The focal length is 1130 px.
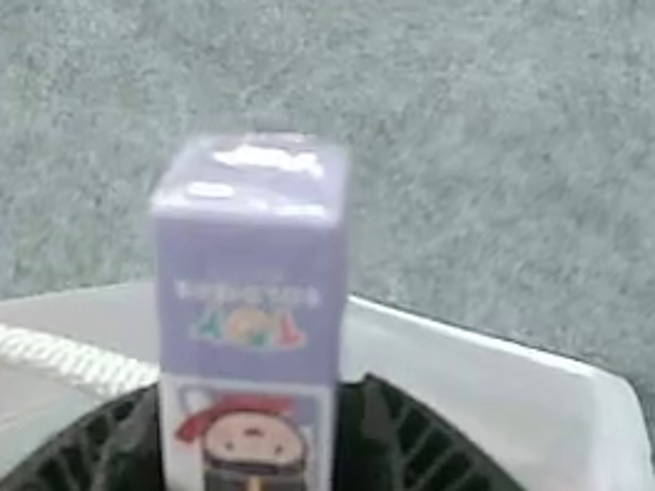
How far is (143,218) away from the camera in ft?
1.146

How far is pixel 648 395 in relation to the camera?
0.308m

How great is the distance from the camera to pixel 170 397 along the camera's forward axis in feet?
0.390

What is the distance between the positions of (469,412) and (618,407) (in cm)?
4.0

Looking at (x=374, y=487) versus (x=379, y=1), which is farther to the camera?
(x=379, y=1)

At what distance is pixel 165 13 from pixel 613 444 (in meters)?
0.197

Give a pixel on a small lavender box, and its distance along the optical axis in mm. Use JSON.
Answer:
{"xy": [255, 285], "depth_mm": 111}

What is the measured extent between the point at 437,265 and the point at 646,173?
2.61 inches

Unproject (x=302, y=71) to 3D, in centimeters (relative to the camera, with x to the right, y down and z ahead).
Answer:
(-0.8, -5.5, 35.8)

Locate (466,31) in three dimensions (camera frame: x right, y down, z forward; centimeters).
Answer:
(4.3, -6.7, 35.3)

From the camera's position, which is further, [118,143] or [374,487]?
[118,143]

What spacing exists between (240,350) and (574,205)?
0.230 meters

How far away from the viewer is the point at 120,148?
0.359 metres

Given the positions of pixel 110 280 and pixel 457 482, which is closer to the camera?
pixel 457 482

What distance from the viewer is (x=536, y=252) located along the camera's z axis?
12.84 inches

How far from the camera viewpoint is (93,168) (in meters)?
0.358

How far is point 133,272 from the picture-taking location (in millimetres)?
343

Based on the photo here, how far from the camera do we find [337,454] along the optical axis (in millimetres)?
130
